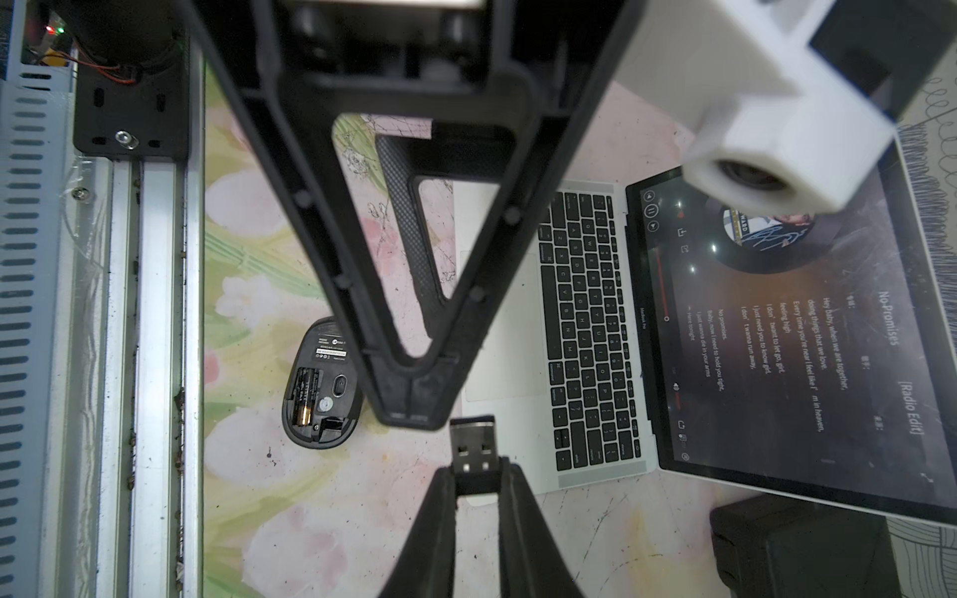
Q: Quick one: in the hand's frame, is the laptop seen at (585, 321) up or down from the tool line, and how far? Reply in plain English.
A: In the gripper's frame, the vertical correction needed to align with the laptop seen at (585, 321) is 4.0 inches down.
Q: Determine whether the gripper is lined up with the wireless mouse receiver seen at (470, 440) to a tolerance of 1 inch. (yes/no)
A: yes
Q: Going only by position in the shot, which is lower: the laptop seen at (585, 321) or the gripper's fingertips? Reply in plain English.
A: The gripper's fingertips are lower in the shot.
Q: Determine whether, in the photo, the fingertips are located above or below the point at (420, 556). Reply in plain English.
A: The fingertips appear above the point at (420, 556) in the photo.
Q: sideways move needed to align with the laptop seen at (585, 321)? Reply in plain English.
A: The lateral shift required before the jaws line up with the laptop seen at (585, 321) is 4.6 inches to the right.
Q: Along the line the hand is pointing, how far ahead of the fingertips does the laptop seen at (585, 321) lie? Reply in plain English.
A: The laptop seen at (585, 321) lies ahead of the gripper tips, along the gripper axis, by 9.8 inches.
